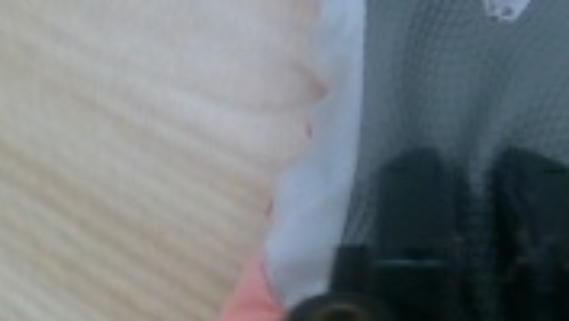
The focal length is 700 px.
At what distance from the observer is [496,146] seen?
9.8 cm

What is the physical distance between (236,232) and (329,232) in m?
0.033

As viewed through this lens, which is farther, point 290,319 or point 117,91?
point 117,91

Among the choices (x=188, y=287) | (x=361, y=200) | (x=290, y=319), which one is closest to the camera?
(x=290, y=319)

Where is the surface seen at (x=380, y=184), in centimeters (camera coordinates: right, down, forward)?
(1.3, 0.3, 9.0)

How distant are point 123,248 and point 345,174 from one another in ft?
0.153

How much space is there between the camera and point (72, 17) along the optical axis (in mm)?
138

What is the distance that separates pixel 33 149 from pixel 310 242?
0.197ft

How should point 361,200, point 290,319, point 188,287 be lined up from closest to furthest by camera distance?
point 290,319 → point 361,200 → point 188,287

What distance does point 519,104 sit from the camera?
0.324 feet

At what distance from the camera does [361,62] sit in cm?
9.8

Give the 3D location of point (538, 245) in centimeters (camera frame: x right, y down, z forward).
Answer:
(2.9, 1.0, 7.5)

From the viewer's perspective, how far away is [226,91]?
5.19 inches

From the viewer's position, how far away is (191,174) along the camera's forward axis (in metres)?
0.127

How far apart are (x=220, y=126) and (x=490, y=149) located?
2.04 inches

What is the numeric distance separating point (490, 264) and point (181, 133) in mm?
63

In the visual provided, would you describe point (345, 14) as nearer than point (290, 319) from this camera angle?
No

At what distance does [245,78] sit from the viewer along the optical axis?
0.132 m

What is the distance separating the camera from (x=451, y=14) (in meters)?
0.101

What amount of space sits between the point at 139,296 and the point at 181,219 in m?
0.014

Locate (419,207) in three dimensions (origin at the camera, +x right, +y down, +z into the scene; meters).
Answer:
(0.016, 0.006, 0.083)

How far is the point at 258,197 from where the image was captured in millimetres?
125
